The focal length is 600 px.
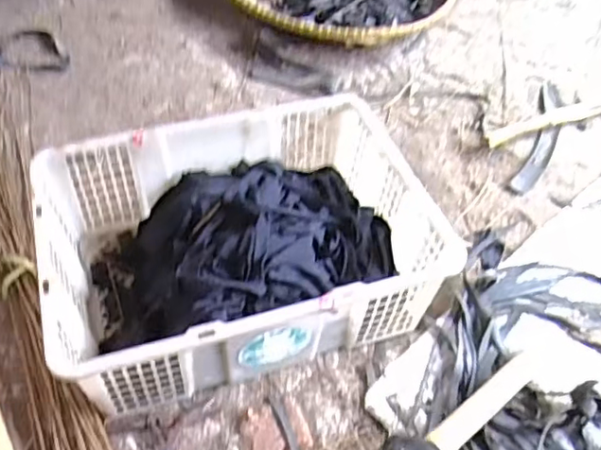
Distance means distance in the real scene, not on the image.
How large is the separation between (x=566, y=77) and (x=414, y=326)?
2.125 ft

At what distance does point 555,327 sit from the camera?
2.653 ft

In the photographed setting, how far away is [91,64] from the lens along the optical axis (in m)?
1.129

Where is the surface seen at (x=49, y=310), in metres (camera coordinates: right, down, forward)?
(-0.266, 0.091, 0.631)

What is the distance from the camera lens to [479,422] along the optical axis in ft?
2.275

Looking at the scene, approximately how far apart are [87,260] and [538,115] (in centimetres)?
80.8

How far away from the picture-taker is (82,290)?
0.797m

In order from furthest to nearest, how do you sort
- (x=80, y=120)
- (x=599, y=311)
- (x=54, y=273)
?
1. (x=80, y=120)
2. (x=599, y=311)
3. (x=54, y=273)

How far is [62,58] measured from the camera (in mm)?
1138

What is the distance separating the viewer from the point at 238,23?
123.7 centimetres

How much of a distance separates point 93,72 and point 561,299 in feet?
2.925

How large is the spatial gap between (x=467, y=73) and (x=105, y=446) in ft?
2.960

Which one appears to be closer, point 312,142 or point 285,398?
point 285,398

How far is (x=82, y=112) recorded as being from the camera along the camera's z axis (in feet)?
3.439

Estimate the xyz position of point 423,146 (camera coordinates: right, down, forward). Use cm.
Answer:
(21.4, -13.8, 104.2)

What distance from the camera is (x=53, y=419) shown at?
692 millimetres

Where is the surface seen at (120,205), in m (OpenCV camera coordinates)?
(-0.262, -0.028, 0.868)

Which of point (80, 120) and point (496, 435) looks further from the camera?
point (80, 120)

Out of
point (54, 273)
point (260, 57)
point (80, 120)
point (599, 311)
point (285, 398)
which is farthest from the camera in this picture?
point (260, 57)

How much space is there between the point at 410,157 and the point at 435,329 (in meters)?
0.336

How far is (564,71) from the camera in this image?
114.7 cm

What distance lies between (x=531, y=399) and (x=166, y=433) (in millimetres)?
445

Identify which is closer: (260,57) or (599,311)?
(599,311)
